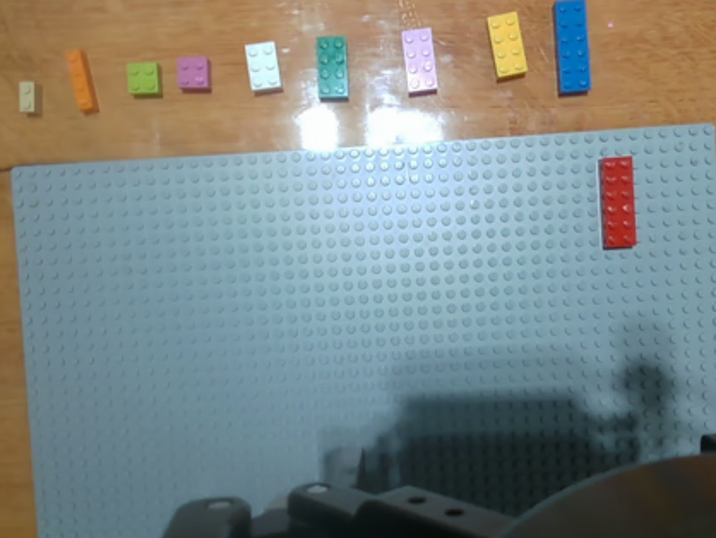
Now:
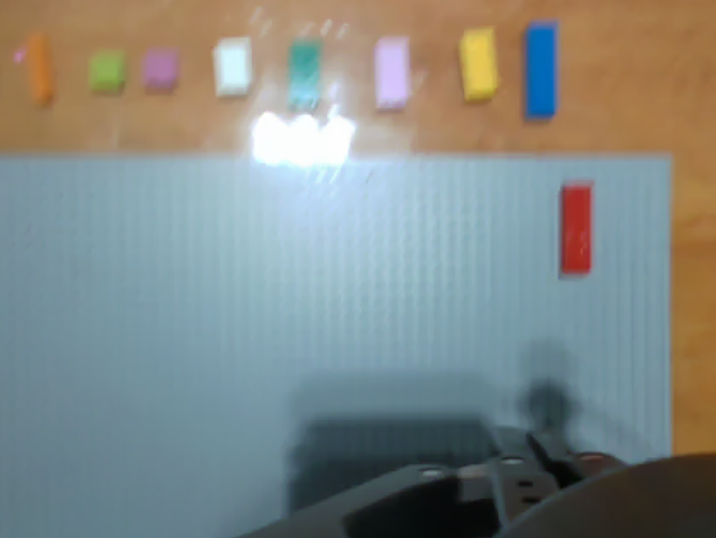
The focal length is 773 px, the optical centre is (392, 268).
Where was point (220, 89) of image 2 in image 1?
[254, 86]
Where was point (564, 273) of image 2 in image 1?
[608, 246]
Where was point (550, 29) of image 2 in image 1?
[578, 6]
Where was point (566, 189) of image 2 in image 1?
[604, 162]
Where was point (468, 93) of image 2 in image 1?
[499, 74]
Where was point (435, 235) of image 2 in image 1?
[473, 216]
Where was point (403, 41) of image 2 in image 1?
[428, 28]
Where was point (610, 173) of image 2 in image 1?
[650, 144]
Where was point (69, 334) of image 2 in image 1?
[124, 330]
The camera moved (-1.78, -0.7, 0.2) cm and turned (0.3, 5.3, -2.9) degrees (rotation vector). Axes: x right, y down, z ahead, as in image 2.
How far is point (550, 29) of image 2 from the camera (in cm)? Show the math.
In image 1: (578, 6)
Lens distortion: small
With the camera's turn undone = (578, 6) rotated by (-0.3, -5.3, 2.9) degrees = (516, 23)
Shift in x = 516 - 550 = -34 px
Pixels from centre = 516 - 392 = 124 px
Depth = (focal length · move right - pixels from centre · move ahead) / shift = (773 · (-1.78) - 124 · 0.2) / (-34) = (-1375.94 - 24.8) / (-34) = -1400.74 / (-34) = 41.2 cm
